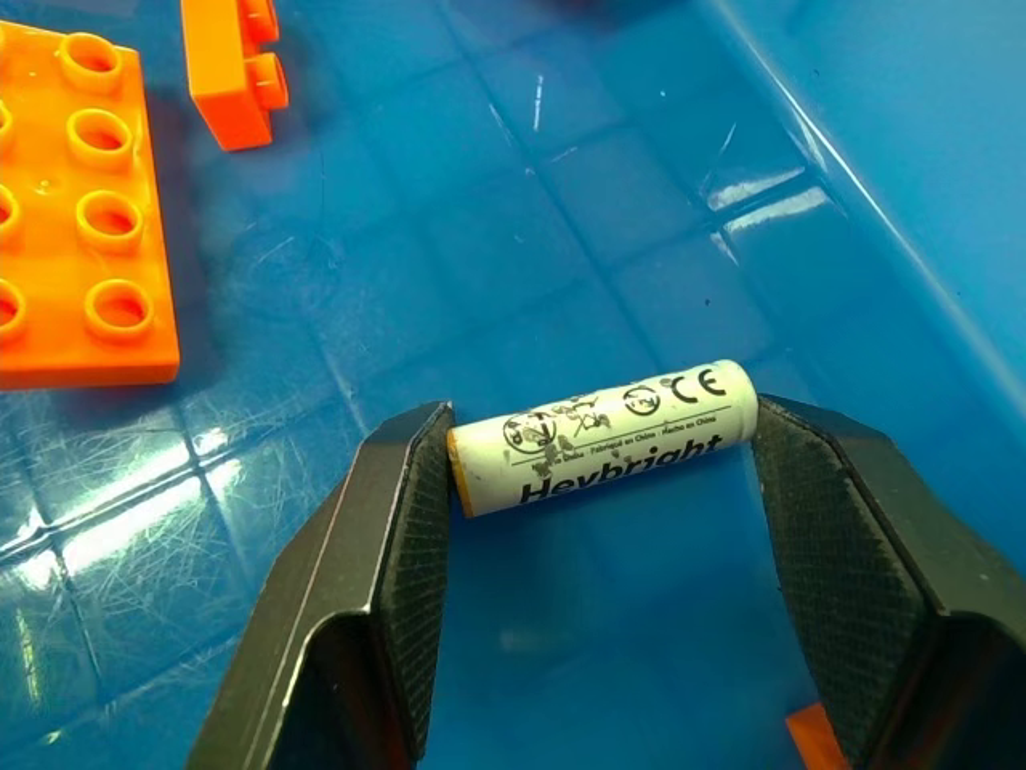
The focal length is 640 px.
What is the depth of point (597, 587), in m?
0.101
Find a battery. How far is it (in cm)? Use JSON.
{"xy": [600, 435], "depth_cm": 9.7}
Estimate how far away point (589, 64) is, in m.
0.131
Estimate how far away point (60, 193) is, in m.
0.096
